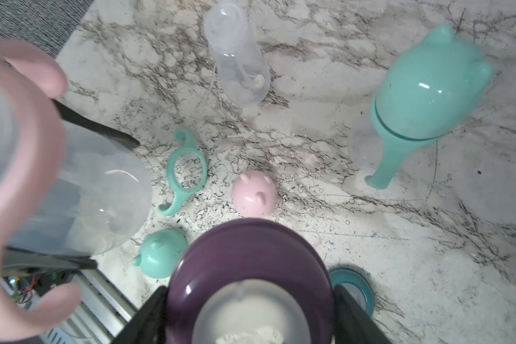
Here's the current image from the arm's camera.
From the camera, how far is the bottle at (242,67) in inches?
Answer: 11.5 inches
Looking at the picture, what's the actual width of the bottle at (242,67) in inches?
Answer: 2.3 inches
